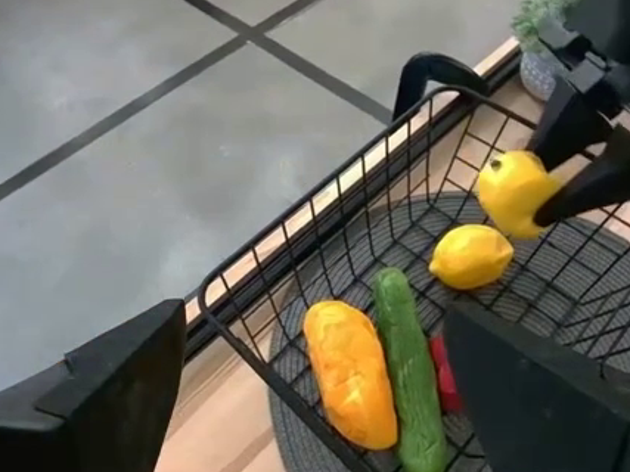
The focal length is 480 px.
[request] Locate an orange fruit and estimate the distance from the camera (cm).
[reply] x=348, y=373, 34 centimetres
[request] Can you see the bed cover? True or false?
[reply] False
[request] Locate the cucumber with one point.
[reply] x=410, y=376
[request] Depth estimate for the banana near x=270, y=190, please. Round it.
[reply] I'd need a view that shows the banana, and this one doesn't.
[request] Which is further off, point x=18, y=53 or point x=369, y=453?
[reply] Point x=18, y=53
